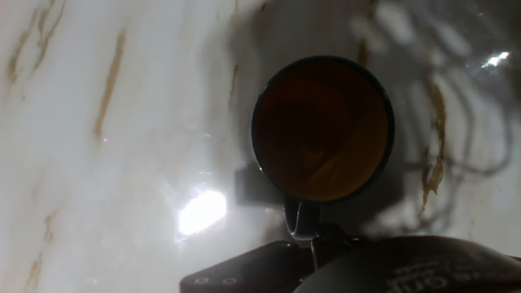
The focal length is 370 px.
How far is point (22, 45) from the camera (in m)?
0.285
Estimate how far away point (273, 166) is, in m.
0.298
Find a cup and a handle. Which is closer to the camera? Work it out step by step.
Cup: pixel (322, 120), depth ~ 30.2 cm
Handle: pixel (303, 214), depth ~ 21.8 cm
Compare the depths: 21.8 < 30.2
Closer: handle
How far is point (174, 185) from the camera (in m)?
0.296
